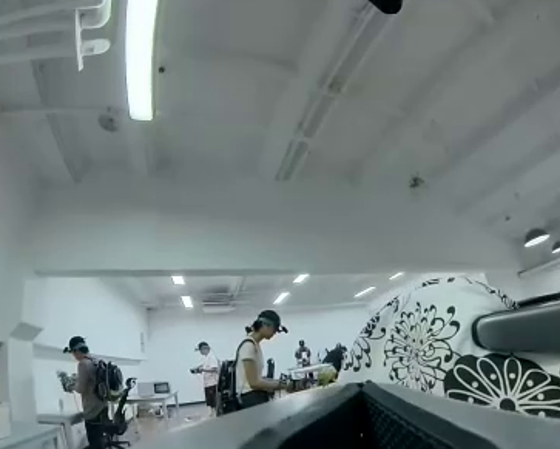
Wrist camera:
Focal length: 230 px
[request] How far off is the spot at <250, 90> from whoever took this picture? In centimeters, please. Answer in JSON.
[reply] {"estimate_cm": 227.9}
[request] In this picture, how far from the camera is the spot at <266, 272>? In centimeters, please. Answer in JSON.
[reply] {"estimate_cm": 277.2}
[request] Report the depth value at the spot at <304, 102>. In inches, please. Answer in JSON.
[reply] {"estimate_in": 94.5}
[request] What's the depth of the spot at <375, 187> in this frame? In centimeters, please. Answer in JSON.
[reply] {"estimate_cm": 382.0}
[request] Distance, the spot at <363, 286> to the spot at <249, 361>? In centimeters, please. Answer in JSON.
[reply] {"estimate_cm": 463.2}
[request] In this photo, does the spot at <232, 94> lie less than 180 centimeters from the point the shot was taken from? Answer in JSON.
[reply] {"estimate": false}
